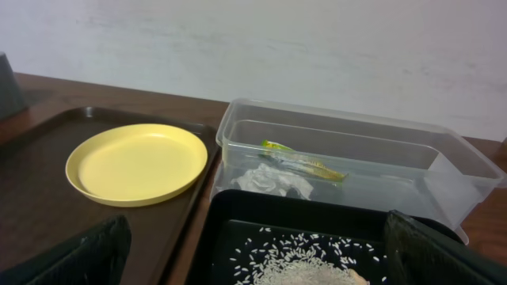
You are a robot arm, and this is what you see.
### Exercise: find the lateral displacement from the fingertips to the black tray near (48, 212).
I'd say 0.233 meters to the left.

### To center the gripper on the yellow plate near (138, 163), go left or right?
Looks like left.

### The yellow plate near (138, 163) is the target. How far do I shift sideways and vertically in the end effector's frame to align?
Move 0.168 meters to the left and 0.115 meters down.

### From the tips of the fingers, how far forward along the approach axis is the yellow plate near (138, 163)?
About 0.257 meters.

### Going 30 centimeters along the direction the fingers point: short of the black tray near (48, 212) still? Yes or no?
no

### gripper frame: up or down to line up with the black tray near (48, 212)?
To aim directly at the black tray near (48, 212), the end effector must shift, in its own frame, down.

